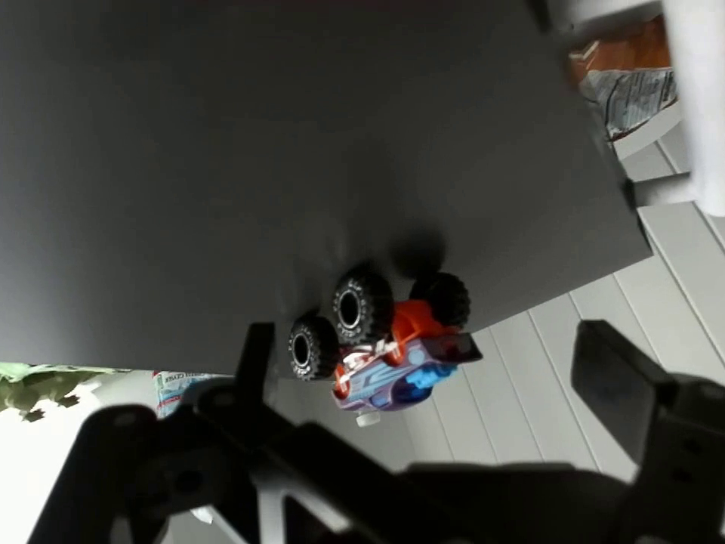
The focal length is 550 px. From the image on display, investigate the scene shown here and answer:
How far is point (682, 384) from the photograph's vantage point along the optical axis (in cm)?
12.4

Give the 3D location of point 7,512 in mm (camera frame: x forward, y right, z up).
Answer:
(651, -437, -297)

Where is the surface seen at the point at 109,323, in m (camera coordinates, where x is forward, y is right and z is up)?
(0.189, -0.089, -0.018)

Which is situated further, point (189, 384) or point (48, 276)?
point (189, 384)

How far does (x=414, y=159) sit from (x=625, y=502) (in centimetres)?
9.6

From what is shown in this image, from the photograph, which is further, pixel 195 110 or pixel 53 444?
pixel 53 444

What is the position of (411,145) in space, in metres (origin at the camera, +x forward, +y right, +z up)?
(0.143, 0.012, 0.032)

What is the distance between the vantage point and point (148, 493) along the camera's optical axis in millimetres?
98

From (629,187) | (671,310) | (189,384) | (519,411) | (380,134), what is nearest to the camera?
(380,134)

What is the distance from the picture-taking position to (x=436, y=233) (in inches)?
7.75

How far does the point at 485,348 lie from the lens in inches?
45.99

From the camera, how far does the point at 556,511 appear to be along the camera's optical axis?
8.8 centimetres

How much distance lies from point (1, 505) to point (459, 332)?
693 mm

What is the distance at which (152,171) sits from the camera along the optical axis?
12.3 centimetres

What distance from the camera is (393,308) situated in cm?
20.9

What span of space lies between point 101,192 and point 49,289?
5.1 centimetres

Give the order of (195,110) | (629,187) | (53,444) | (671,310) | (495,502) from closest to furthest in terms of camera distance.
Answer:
(495,502)
(195,110)
(629,187)
(53,444)
(671,310)

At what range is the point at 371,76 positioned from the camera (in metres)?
0.116

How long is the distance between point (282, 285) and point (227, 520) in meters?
0.102

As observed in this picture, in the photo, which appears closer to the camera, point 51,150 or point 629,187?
point 51,150

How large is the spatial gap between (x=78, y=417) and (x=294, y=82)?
775 mm

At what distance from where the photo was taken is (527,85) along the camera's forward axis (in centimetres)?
13.5
